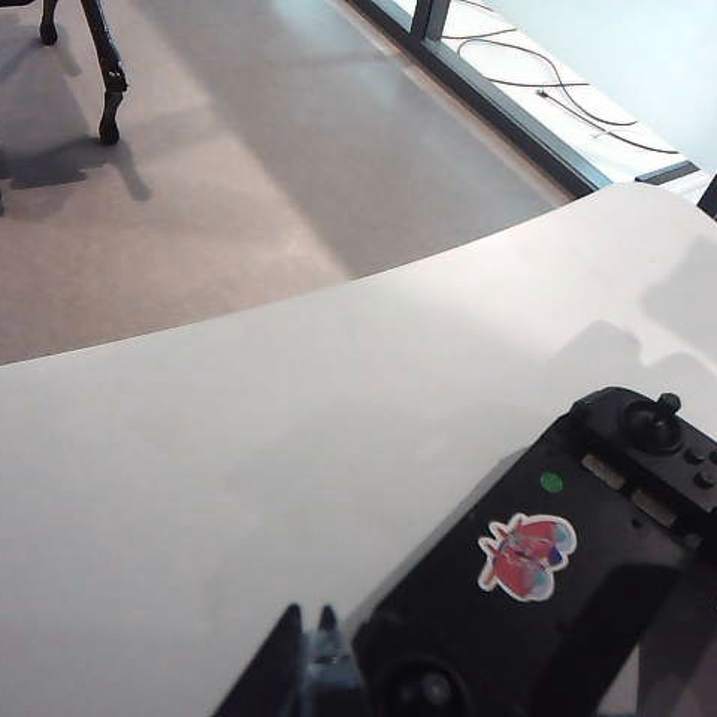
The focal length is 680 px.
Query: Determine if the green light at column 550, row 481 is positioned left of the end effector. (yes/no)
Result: no
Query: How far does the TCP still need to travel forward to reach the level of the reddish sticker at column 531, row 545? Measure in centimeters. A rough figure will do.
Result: about 15 centimeters
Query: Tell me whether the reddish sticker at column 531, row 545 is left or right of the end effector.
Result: right
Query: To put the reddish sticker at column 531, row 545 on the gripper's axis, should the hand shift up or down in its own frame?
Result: down
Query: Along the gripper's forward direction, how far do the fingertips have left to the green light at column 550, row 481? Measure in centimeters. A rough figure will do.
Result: about 18 centimeters
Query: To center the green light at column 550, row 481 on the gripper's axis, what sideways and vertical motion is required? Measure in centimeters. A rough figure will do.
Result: right: 9 centimeters, then down: 12 centimeters
